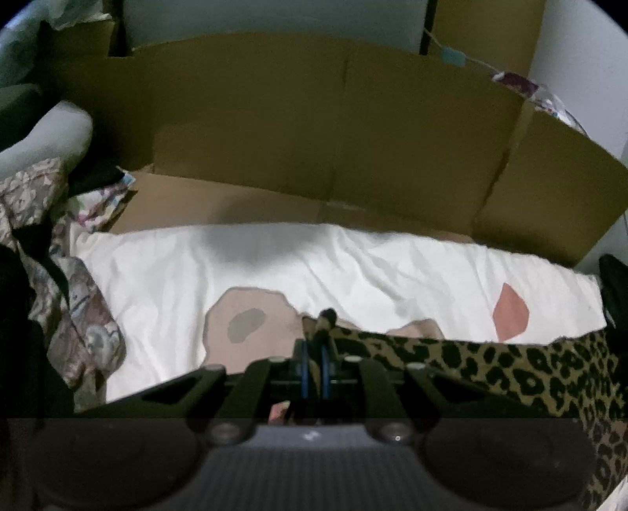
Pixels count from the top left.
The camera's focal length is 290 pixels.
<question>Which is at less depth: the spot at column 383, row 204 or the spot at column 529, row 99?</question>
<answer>The spot at column 529, row 99 is nearer the lens.</answer>
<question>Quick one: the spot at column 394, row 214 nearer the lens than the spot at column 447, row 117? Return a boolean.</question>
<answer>false</answer>
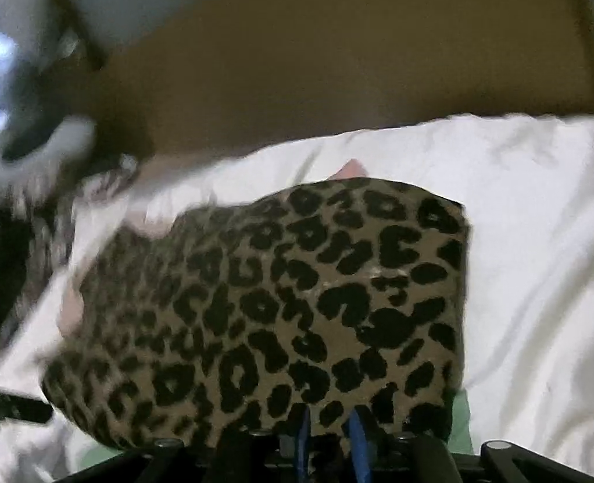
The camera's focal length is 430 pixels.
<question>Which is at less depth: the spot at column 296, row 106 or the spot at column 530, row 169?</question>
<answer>The spot at column 530, row 169 is nearer the lens.</answer>
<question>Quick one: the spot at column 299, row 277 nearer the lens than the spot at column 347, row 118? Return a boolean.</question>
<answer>true</answer>
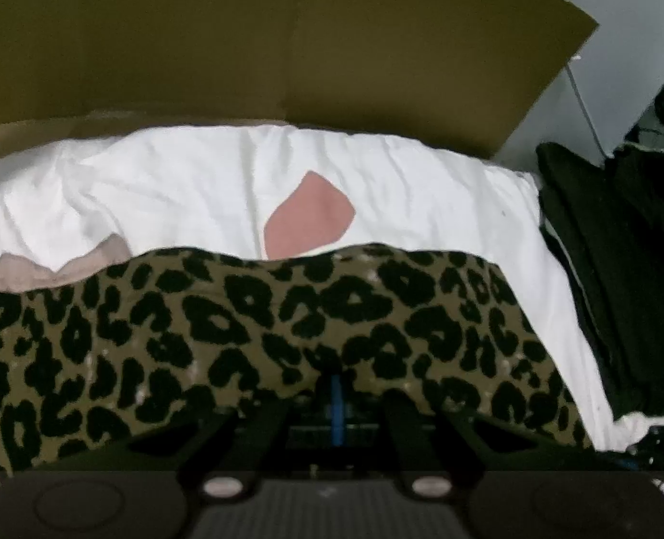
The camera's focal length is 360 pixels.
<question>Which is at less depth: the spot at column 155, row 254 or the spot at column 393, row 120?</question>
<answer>The spot at column 155, row 254 is nearer the lens.</answer>
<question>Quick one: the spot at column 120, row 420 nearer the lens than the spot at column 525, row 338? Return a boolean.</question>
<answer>true</answer>
